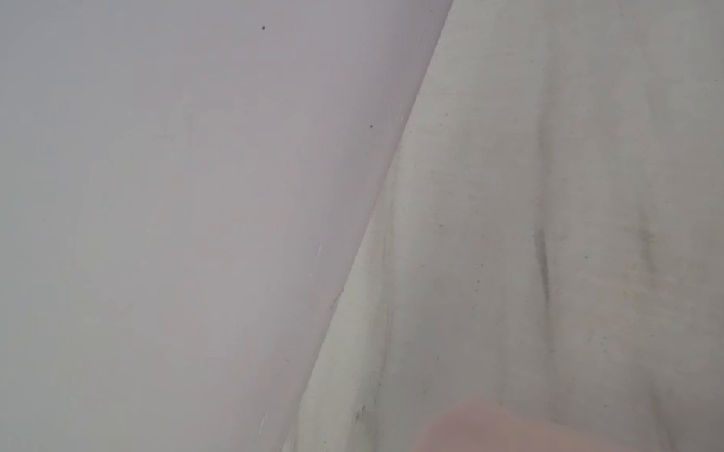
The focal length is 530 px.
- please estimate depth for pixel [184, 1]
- 25.6 centimeters.
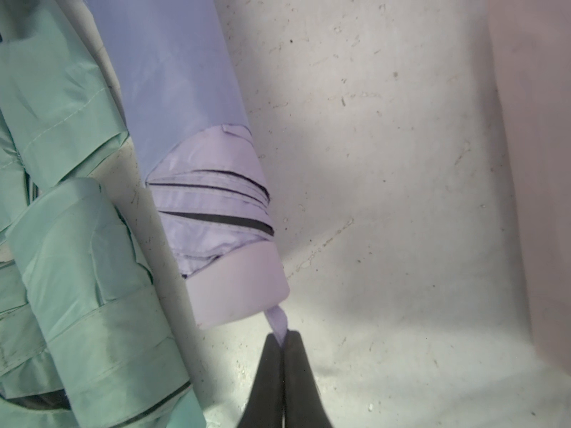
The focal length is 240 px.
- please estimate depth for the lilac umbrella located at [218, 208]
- 9.1 centimeters.
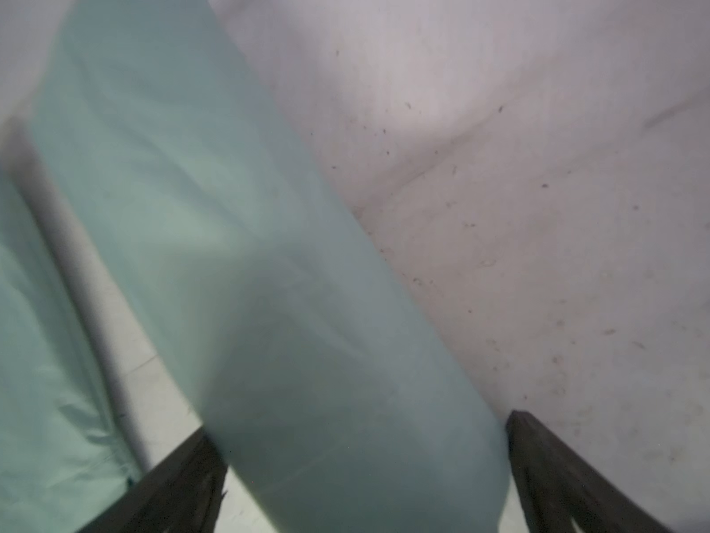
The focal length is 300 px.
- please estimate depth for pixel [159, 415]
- 13.0 centimeters.
